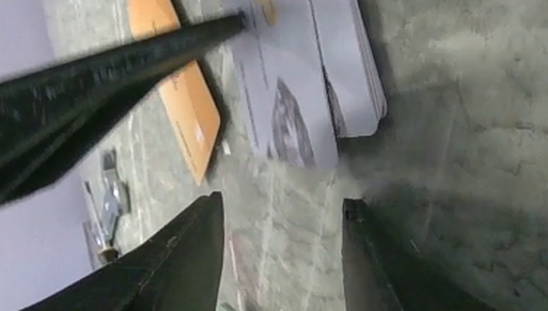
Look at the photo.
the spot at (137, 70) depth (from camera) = 15.3cm
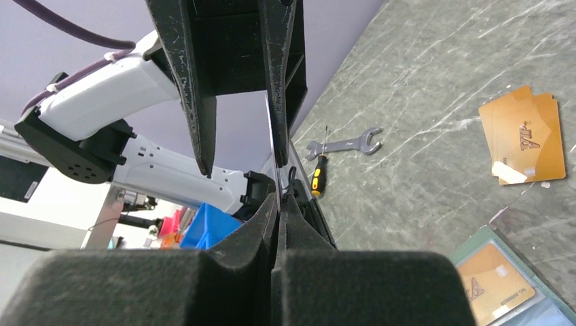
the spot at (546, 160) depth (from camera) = 27.9cm
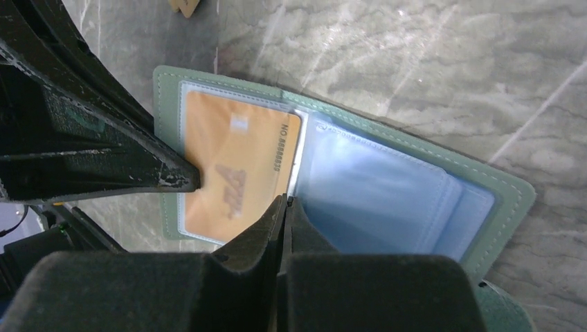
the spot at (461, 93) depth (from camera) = 10.1cm
